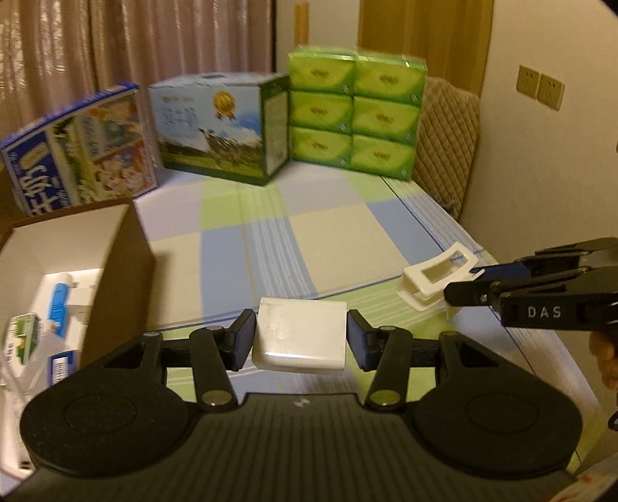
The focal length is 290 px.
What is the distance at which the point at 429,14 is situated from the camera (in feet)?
1.734

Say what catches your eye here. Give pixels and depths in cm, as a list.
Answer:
- checked bedsheet (332, 239): 44.1 cm
- white rectangular block (300, 335): 14.2 cm
- open cardboard box (116, 270): 25.2 cm

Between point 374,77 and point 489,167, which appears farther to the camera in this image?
point 489,167

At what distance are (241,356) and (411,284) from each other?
15.5cm

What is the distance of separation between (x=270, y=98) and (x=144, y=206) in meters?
0.312

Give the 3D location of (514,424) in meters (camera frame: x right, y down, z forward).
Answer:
(0.046, 0.039, 0.040)

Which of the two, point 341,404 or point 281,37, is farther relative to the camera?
point 281,37

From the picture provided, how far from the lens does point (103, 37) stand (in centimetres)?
77.2

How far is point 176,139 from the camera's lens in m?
0.542

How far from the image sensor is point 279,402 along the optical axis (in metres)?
0.060

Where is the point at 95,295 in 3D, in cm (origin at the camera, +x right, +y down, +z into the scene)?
(-17.8, 4.3, 20.0)

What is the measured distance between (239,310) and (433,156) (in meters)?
0.724

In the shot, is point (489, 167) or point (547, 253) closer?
point (547, 253)

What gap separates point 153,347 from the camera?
0.080 m

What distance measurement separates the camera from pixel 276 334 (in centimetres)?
14.3

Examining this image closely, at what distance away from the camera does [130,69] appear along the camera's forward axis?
3.180ft

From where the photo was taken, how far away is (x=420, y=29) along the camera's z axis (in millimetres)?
558

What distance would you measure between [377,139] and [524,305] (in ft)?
1.554
